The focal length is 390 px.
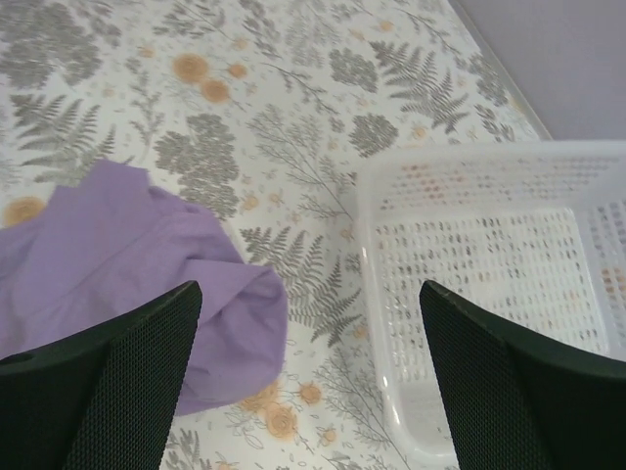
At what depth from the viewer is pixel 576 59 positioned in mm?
454

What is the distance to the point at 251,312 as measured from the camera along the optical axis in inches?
15.53

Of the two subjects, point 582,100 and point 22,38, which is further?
point 582,100

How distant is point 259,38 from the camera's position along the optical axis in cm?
47.2

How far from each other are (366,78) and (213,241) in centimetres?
28.4

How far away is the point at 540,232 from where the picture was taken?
1.552 ft

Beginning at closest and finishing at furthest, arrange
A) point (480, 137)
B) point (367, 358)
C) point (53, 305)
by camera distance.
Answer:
point (53, 305) → point (367, 358) → point (480, 137)

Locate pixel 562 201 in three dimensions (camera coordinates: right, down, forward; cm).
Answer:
(30.7, -4.7, 46.8)

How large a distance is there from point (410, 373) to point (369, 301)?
145 mm

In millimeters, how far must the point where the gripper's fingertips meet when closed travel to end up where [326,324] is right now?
269

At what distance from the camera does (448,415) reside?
118 mm

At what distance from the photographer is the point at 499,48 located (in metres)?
0.533

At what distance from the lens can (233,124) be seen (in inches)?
17.38

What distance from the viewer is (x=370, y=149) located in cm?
46.2

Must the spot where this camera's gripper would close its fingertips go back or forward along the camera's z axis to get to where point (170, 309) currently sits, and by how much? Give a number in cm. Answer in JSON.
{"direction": "back", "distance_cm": 3.3}

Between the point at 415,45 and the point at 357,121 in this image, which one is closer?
the point at 357,121

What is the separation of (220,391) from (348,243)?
20.2 cm

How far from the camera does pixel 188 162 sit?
0.423m

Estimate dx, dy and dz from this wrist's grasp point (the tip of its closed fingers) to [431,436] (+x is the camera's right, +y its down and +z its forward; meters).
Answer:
(0.096, 0.138, 0.156)

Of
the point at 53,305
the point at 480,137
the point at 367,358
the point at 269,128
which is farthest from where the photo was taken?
the point at 480,137

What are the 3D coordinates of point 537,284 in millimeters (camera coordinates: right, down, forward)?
(268, 54, 456)

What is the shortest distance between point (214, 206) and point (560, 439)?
1.276 ft

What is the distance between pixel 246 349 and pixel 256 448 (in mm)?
96

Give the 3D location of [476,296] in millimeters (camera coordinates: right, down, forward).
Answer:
(188, 65, 441)

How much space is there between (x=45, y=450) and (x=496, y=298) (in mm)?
459

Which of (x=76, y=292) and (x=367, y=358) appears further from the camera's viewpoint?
(x=367, y=358)

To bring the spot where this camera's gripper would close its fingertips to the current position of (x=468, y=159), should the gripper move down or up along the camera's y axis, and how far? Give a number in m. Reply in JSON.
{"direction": "up", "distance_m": 0.095}
